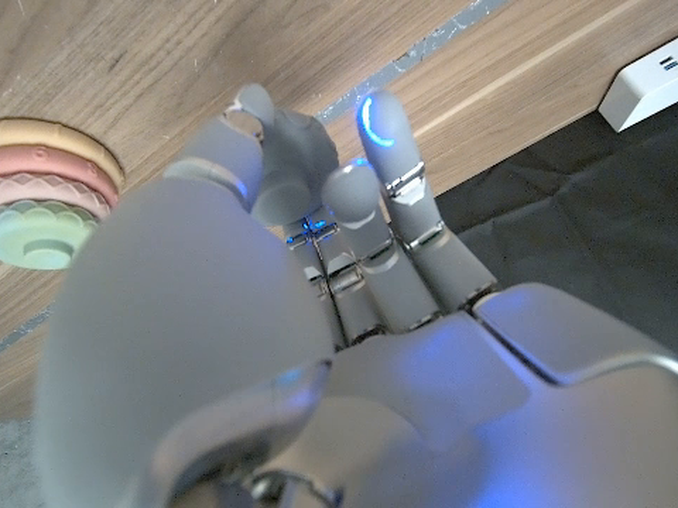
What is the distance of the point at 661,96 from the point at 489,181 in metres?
0.199

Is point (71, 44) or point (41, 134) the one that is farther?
point (41, 134)

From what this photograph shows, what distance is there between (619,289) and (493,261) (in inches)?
5.60

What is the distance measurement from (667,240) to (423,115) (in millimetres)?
336

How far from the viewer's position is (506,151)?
0.456 metres

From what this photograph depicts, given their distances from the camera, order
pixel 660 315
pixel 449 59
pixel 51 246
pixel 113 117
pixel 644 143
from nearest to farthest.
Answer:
1. pixel 51 246
2. pixel 113 117
3. pixel 449 59
4. pixel 660 315
5. pixel 644 143

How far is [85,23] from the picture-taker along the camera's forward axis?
181 mm

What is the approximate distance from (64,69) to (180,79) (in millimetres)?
65

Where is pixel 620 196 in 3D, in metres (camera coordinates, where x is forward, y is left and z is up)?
(0.413, -0.367, 0.068)

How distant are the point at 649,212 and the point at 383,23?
0.406m

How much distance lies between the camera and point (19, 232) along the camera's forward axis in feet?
0.644

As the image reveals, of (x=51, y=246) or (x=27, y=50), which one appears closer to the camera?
(x=27, y=50)

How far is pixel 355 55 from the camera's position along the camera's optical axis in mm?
254

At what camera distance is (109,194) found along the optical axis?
0.239 metres

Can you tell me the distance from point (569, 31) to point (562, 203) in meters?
0.202

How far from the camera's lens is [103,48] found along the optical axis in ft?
0.635

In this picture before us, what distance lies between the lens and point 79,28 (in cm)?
18.2

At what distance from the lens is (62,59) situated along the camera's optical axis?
0.627ft

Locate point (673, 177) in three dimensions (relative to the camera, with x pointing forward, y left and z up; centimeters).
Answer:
(40.0, -42.0, 8.8)

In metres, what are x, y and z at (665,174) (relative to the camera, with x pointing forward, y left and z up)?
(0.403, -0.414, 0.092)

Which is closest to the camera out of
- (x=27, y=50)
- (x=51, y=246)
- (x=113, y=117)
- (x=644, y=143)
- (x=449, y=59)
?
(x=27, y=50)

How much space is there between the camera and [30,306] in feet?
1.251

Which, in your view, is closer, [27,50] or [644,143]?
[27,50]
